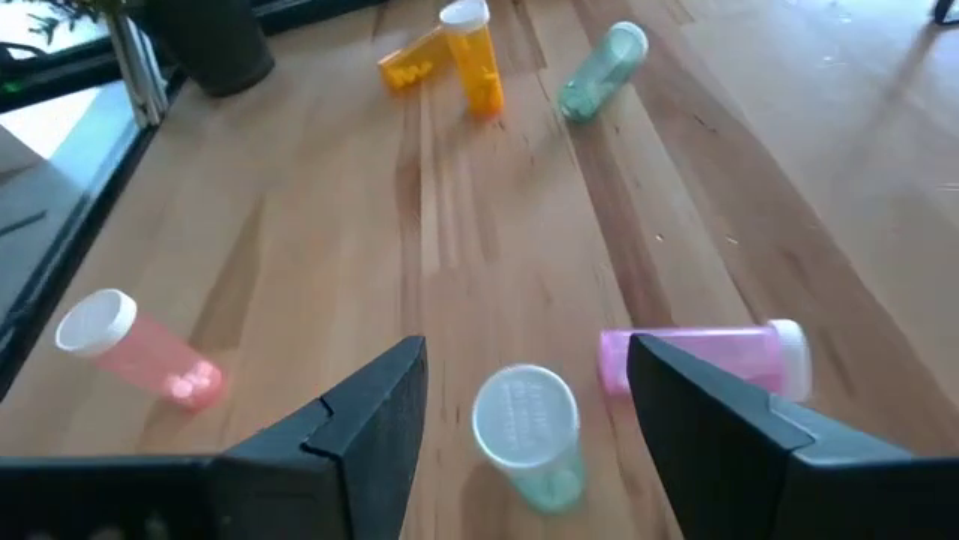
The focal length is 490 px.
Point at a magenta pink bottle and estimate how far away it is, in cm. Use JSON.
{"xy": [111, 335], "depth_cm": 17.4}
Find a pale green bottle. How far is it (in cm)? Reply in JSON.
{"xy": [618, 54], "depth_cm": 28.2}
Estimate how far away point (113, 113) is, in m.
0.432
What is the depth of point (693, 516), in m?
0.081
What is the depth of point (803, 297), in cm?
18.5
